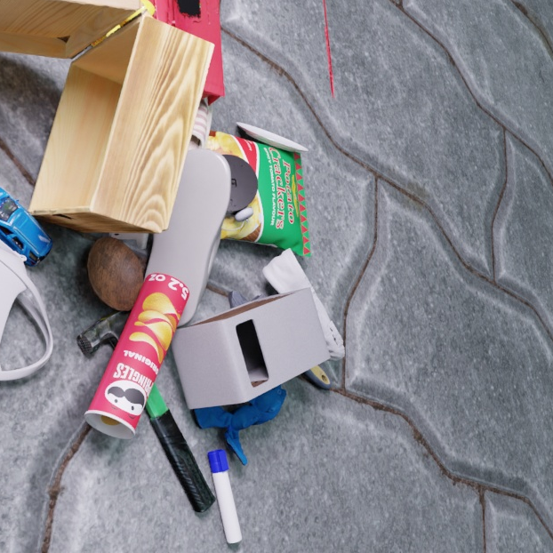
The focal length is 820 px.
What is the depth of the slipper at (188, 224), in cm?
121.3
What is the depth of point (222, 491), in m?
1.21
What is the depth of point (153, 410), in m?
1.15
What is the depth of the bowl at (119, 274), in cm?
115.6
